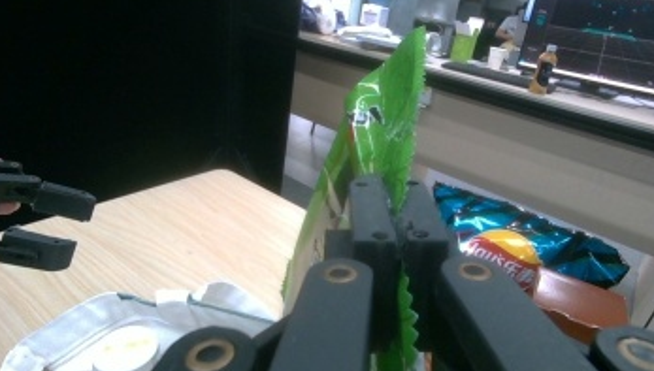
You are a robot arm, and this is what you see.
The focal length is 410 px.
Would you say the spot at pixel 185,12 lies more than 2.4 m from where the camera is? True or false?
false

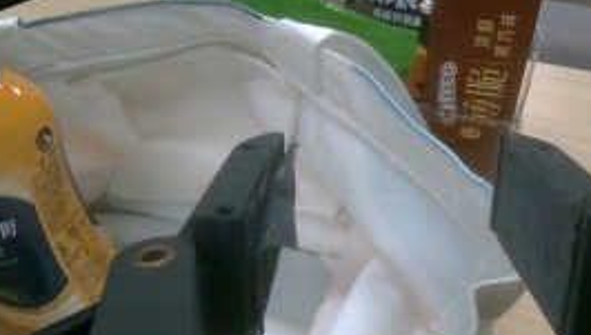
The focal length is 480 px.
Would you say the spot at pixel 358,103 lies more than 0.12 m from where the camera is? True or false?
true

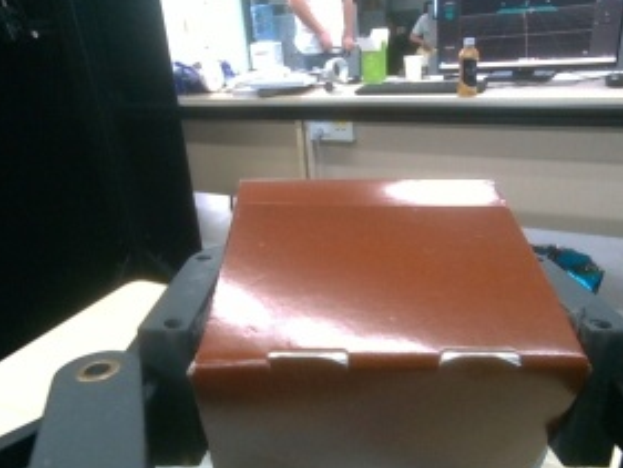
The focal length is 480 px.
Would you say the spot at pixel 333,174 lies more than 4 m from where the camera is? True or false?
false

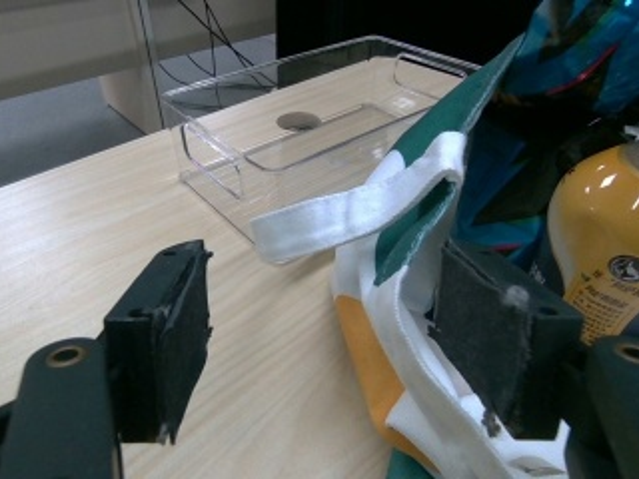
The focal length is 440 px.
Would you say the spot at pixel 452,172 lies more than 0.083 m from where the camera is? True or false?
true

